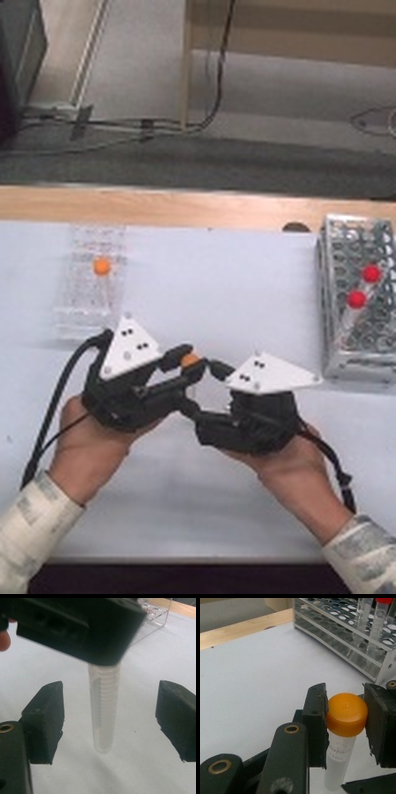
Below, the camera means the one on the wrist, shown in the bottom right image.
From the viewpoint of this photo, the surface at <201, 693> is 30 cm away.
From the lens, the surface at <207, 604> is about 218 cm away.
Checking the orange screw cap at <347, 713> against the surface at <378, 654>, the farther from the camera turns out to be the surface at <378, 654>.
